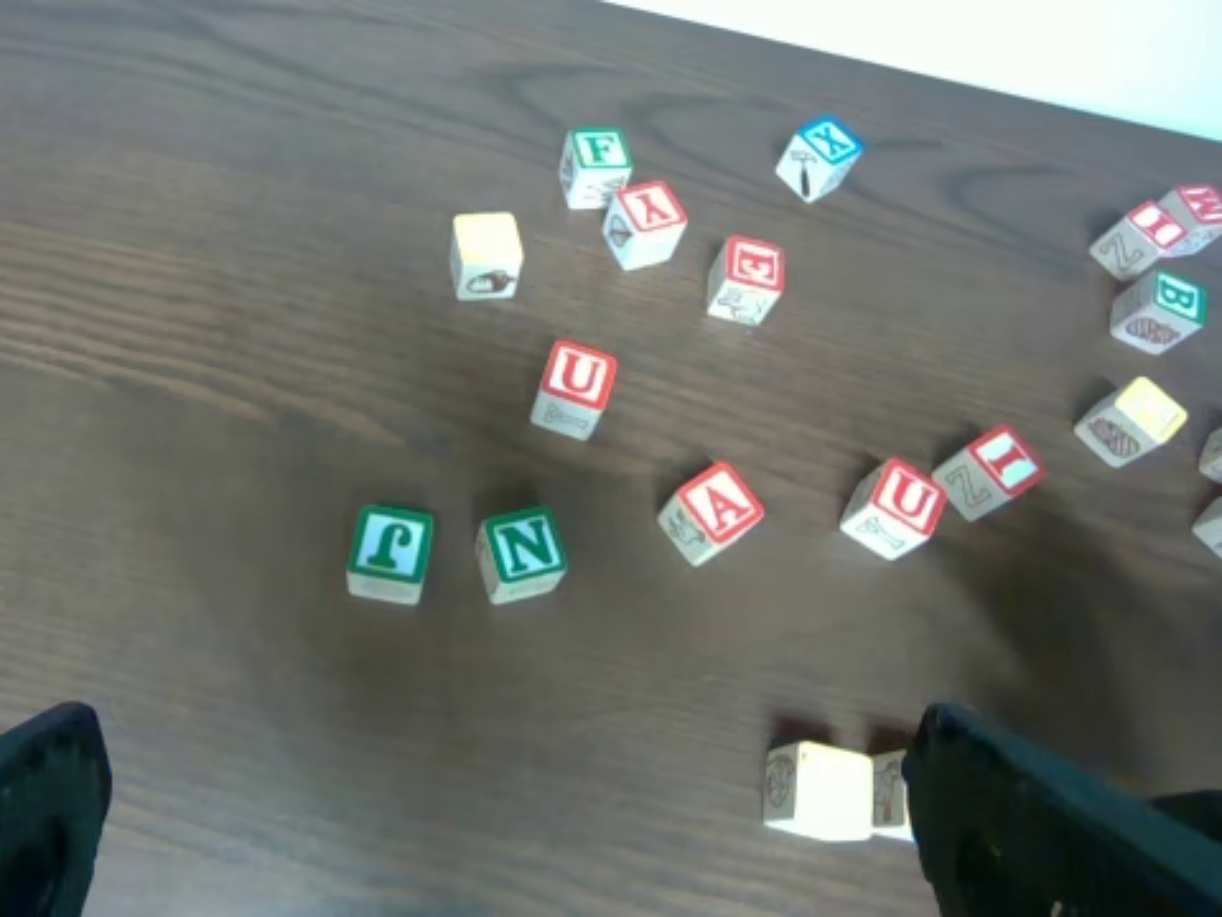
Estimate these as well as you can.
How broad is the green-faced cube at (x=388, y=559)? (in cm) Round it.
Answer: 3 centimeters
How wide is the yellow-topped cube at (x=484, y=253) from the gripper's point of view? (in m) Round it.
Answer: 0.03 meters
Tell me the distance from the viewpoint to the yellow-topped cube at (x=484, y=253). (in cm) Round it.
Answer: 40 centimeters
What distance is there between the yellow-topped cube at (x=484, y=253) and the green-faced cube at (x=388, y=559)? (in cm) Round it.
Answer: 16 centimeters
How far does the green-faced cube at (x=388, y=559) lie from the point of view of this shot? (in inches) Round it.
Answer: 13 inches
